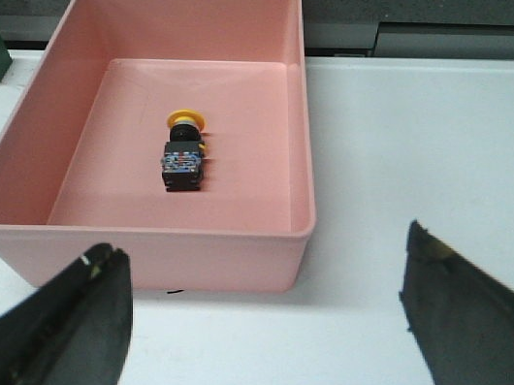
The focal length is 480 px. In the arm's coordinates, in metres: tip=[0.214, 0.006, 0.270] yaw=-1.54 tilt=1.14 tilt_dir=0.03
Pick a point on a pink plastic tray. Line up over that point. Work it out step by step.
Pink plastic tray: pixel (68, 181)
Spot straight below the gripper: below the image
Offset right in the image ~ -0.186 m
Offset up in the image ~ 0.239 m
Image right, in the arm's axes = (cos(yaw), sin(yaw)) = (cos(-1.54), sin(-1.54)) = (0.031, -1.000)
Image up, in the arm's axes = (-sin(yaw), cos(yaw)) = (1.000, 0.031)
Move = offset right * image right + offset up * image up = -0.186 * (0.031, -1.000) + 0.239 * (1.000, 0.031) = (0.233, 0.193) m
Target = tip + move = (0.214, 0.006) + (0.233, 0.193) = (0.447, 0.199) m
Distance to move = sqrt(0.233**2 + 0.193**2) = 0.303 m
Lined up before moving (within 0.02 m)? 0.303 >= 0.02, so no
